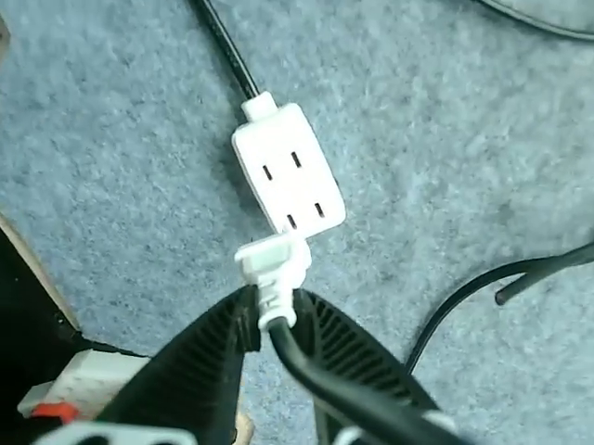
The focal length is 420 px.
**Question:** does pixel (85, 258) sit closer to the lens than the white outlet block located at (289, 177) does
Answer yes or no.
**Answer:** no

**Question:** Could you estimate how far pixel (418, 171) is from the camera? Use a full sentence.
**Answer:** Pixel (418, 171) sits 17.6 cm from the camera.

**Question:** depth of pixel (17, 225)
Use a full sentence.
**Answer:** The z-distance from the camera to pixel (17, 225) is 18.6 cm.

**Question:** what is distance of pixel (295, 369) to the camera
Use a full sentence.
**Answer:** In camera coordinates, pixel (295, 369) has a depth of 9.2 cm.

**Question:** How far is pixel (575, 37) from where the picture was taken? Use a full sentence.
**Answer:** Relative to the camera, pixel (575, 37) sits at a depth of 15.3 cm.

